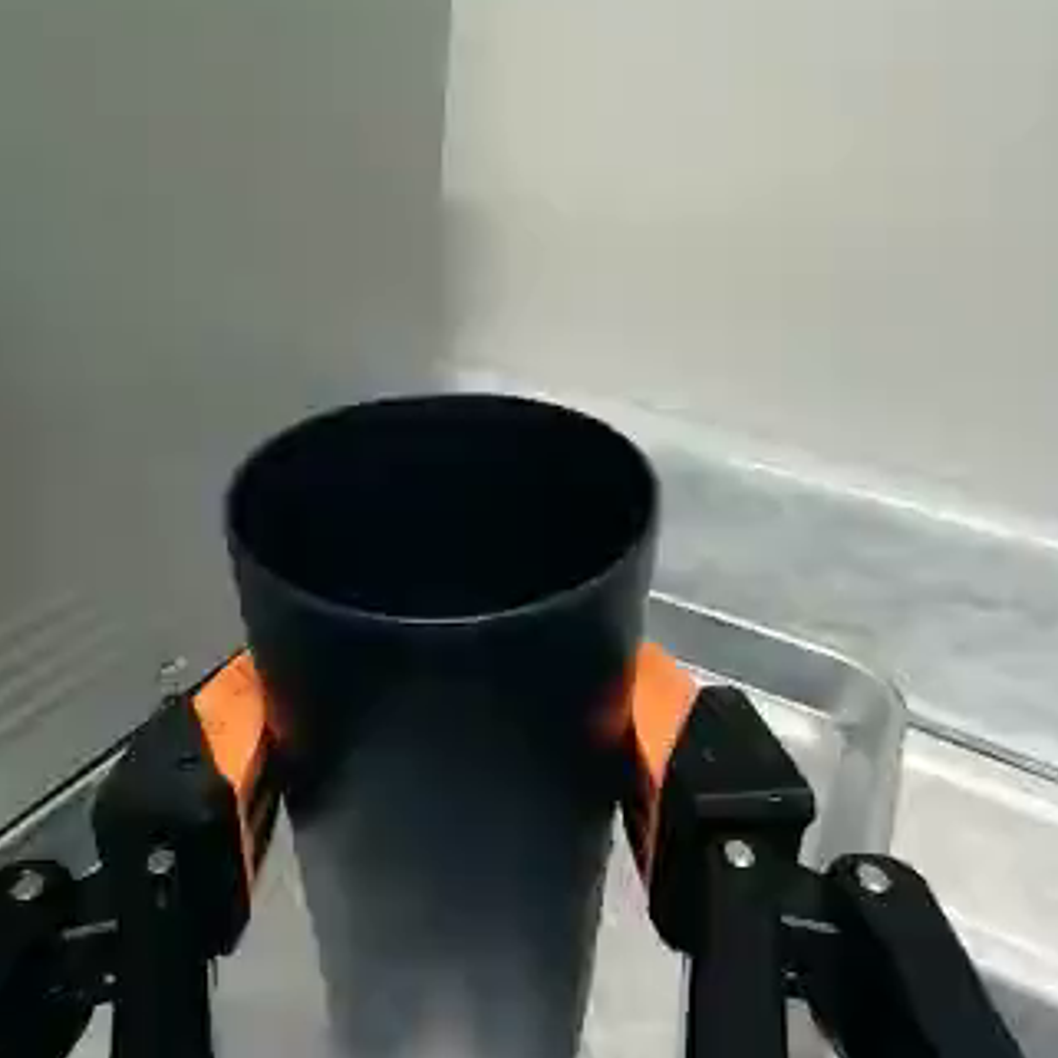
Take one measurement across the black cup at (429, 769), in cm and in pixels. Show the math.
Real size ≈ 5.4 cm
Edges: (278, 769), (617, 769)
Size in pixels = 617 - 278 = 339 px
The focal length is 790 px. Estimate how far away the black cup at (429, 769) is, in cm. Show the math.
Distance from the camera = focal length × real size / size in pixels = 790 × 5.4 / 339 = 12.6 cm
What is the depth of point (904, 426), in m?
0.35
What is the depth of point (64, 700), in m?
0.25
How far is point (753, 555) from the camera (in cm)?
37.5
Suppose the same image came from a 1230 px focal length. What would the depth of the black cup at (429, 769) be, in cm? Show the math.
Distance from the camera = focal length × real size / size in pixels = 1230 × 5.4 / 339 = 19.6 cm
